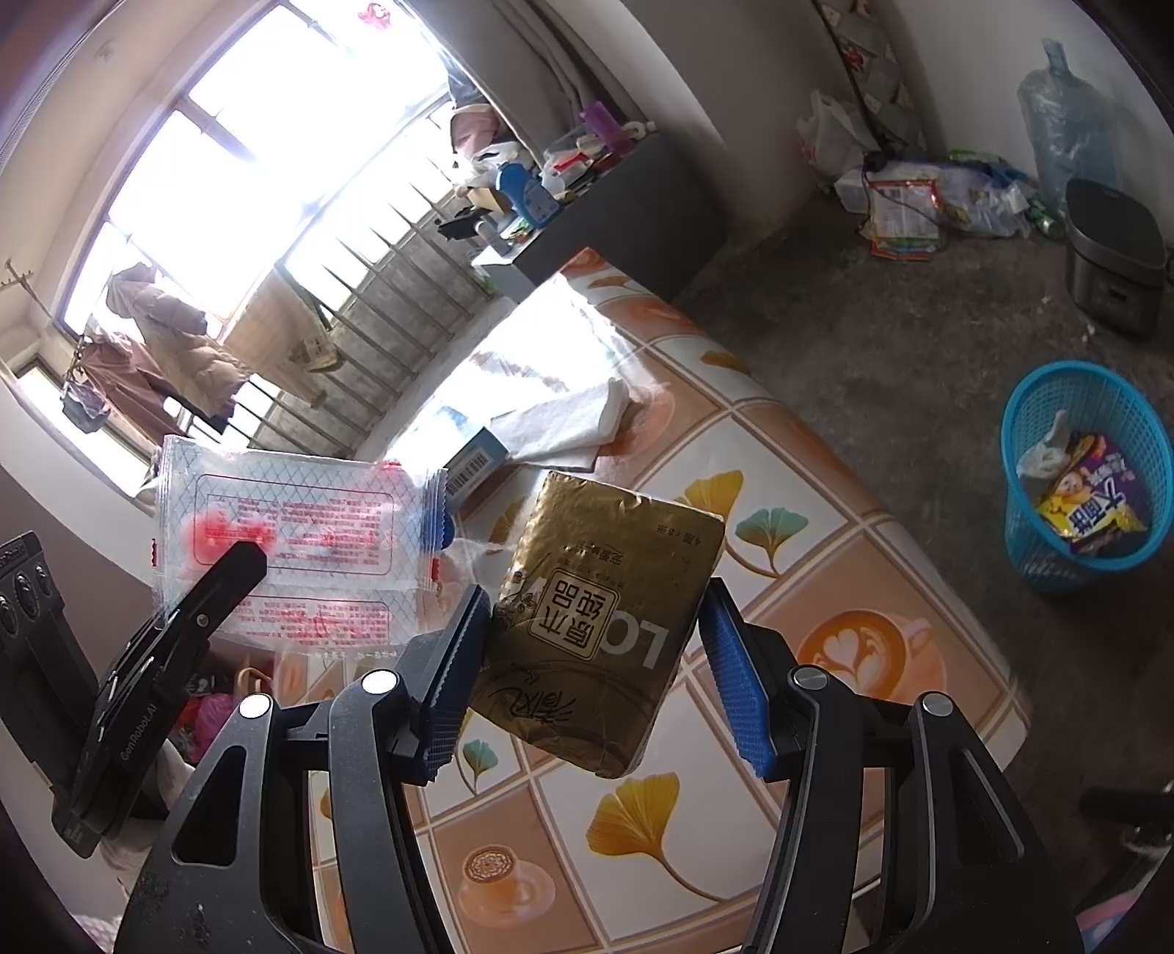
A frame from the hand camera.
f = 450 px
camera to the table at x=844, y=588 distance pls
6.0 in.
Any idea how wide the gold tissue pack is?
1.9 in.
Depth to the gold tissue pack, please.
4.2 in.
